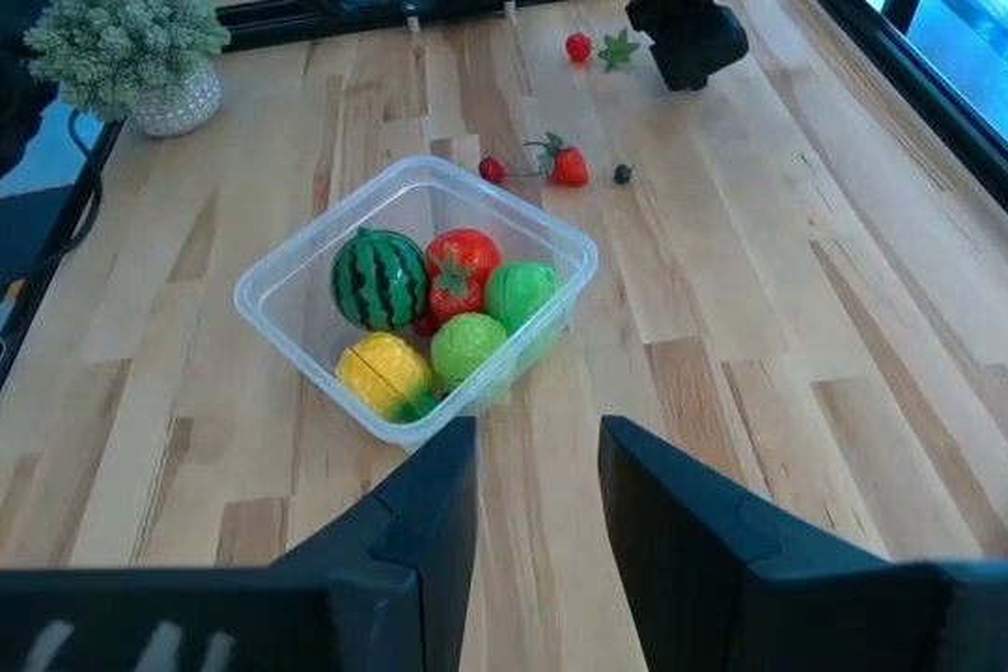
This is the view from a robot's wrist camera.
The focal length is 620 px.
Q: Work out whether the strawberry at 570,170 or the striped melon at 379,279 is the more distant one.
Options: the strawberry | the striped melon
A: the strawberry
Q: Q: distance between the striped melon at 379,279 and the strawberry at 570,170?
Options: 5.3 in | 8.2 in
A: 8.2 in
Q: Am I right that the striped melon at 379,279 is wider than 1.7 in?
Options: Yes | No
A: Yes
